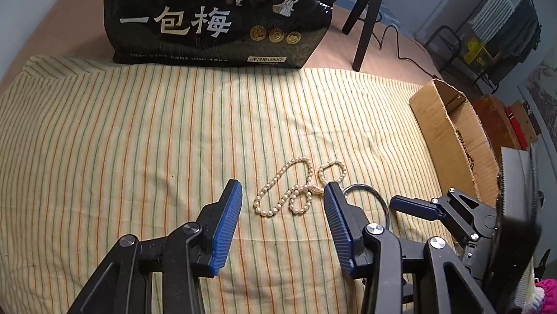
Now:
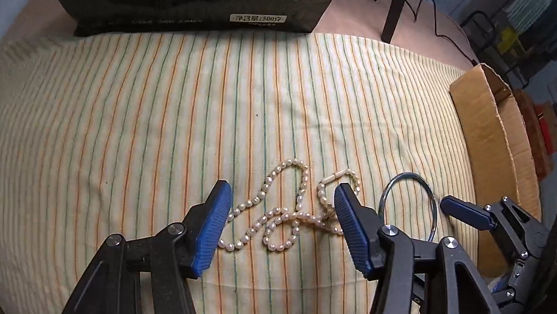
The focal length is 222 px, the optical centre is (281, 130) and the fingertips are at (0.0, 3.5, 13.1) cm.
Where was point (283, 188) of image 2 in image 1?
[297, 173]
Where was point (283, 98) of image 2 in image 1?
[290, 116]
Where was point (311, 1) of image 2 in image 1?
[304, 47]
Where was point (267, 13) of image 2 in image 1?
[273, 56]
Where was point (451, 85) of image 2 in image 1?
[410, 99]
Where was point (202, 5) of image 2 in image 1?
[230, 49]
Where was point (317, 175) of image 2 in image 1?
[317, 164]
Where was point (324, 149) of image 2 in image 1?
[319, 147]
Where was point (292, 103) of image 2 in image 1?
[295, 119]
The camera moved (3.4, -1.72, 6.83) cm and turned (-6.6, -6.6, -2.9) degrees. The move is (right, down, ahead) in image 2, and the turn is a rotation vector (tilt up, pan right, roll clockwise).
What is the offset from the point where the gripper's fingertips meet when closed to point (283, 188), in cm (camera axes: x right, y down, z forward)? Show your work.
In image 1: (297, 173)
Lens distortion: small
Corrected for the turn = (297, 173) rotated by (6.6, 6.6, 2.9) degrees = (321, 149)
Parallax in y = 149 - 188 = -39 px
Pixels from centre = 149 - 130 = 19 px
Depth = (focal length * move down - pixels from centre * move ahead) / parallax = (222 * (-1.72) - 19 * 6.83) / (-39) = (-381.84 - 129.77) / (-39) = -511.61 / (-39) = 13.1 cm
Right of the camera = (x - centre x) * depth / focal length = (283 - 281) * 13.1 / 222 = 0.1 cm
Down from the camera = (y - centre y) * depth / focal length = (188 - 130) * 13.1 / 222 = 3.4 cm
Offset = (right, down, depth) - fingertips = (0.1, 3.4, 13.1) - (0.0, 3.5, 13.1) = (0.1, -0.1, 0.0) cm
Between the fingers? yes
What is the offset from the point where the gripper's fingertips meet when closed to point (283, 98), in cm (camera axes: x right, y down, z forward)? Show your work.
In image 1: (290, 116)
Lens distortion: small
Corrected for the turn = (290, 116) rotated by (6.6, 6.6, 2.9) degrees = (318, 91)
Parallax in x = 318 - 283 = 35 px
Pixels from centre = 318 - 281 = 37 px
Depth = (focal length * move right - pixels from centre * move ahead) / parallax = (222 * 3.4 - 37 * 6.83) / 35 = (754.8 - 252.71) / 35 = 502.09 / 35 = 14.3 cm
Right of the camera = (x - centre x) * depth / focal length = (283 - 281) * 14.3 / 222 = 0.1 cm
Down from the camera = (y - centre y) * depth / focal length = (98 - 130) * 14.3 / 222 = -2.1 cm
Offset = (right, down, depth) - fingertips = (0.1, -2.1, 14.3) - (0.0, 3.5, 13.1) = (0.1, -5.6, 1.2) cm
Between the fingers? no
